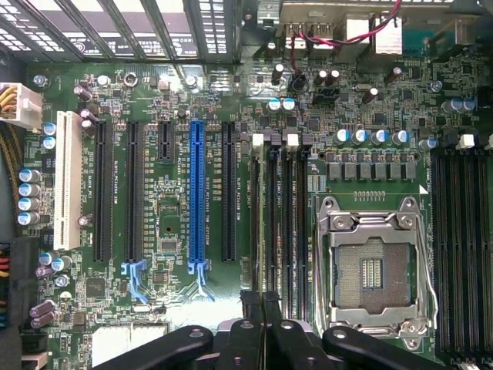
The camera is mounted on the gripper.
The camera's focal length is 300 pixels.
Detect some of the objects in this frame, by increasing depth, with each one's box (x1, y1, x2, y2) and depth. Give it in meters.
white power connector: [0, 82, 42, 130]; 0.186 m
green computer motherboard: [29, 57, 490, 370]; 0.200 m

